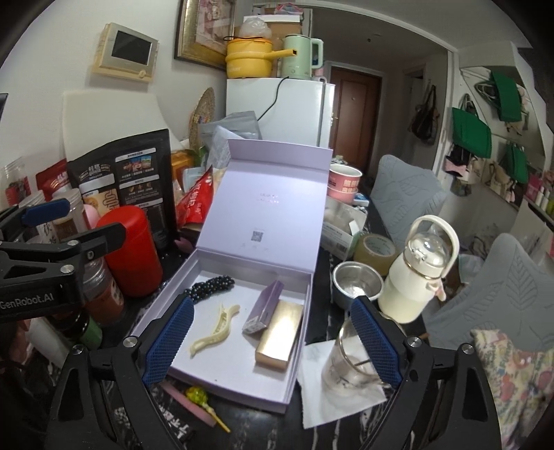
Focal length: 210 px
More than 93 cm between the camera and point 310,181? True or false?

False

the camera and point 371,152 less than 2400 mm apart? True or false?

False

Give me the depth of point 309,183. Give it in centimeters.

42 cm

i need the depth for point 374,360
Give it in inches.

3 in

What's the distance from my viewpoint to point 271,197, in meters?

0.41 m

